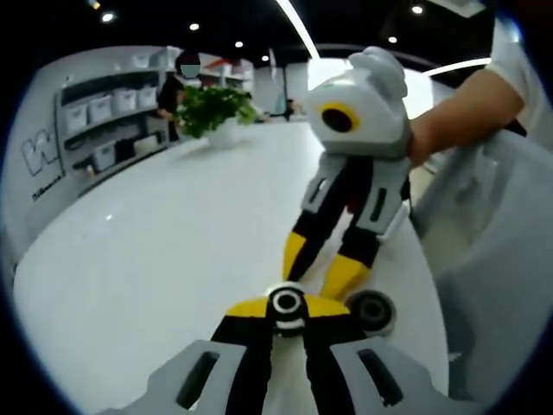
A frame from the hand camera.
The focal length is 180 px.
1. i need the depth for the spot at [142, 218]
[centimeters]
27.0cm
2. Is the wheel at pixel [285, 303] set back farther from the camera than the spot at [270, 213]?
no
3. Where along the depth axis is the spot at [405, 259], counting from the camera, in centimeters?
16.7cm
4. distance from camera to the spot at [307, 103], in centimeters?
11.6cm
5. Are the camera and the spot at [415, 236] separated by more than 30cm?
no
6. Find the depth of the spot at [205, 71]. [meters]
2.194m
